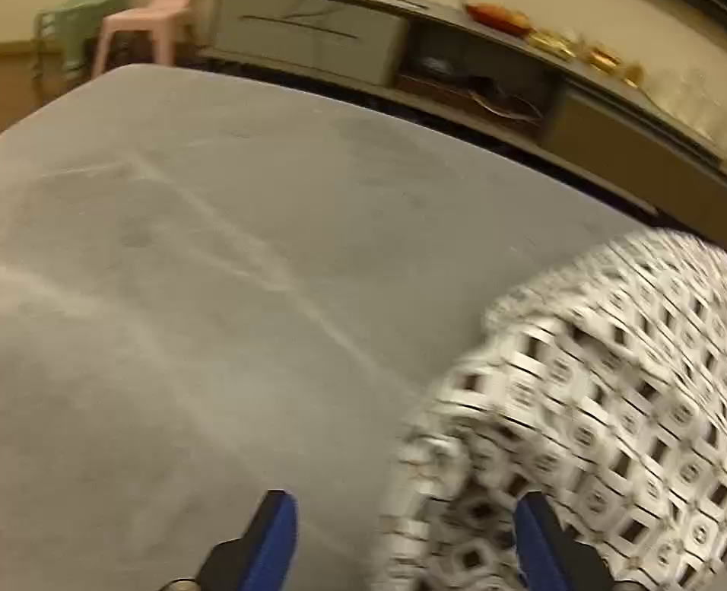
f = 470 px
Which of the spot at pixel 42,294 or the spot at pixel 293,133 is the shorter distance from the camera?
The spot at pixel 42,294
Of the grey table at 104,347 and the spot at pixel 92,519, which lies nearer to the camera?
The spot at pixel 92,519
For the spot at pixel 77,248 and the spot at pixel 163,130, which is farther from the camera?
The spot at pixel 163,130
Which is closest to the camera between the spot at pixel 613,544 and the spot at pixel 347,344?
The spot at pixel 613,544
